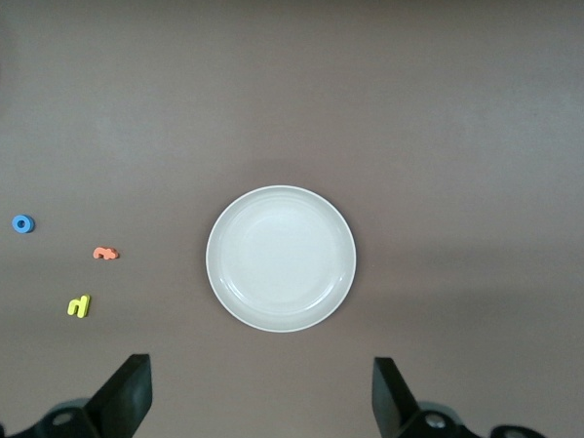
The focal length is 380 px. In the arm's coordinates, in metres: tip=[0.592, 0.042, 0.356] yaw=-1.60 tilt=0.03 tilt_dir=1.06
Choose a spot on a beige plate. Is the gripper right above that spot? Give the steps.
Beige plate: at (280, 258)
Where the gripper would land: (287, 245)
Offset right in the image ≈ -0.010 m
Offset up in the image ≈ -0.018 m
Image right, in the arm's axes = (cos(yaw), sin(yaw)) = (cos(-1.60), sin(-1.60)) = (-0.029, -1.000)
Image up, in the arm's axes = (-sin(yaw), cos(yaw)) = (1.000, -0.029)
Move = offset right × image right + offset up × image up = -0.010 × (-0.029, -1.000) + (-0.018) × (1.000, -0.029) = (-0.018, 0.011) m
Goal = tip + move = (0.592, 0.042) + (-0.018, 0.011) = (0.574, 0.053) m
Distance to move = √((-0.018)² + 0.011²) = 0.021 m
Lined up (within 0.02 m)? 0.021 ≥ 0.02, so no
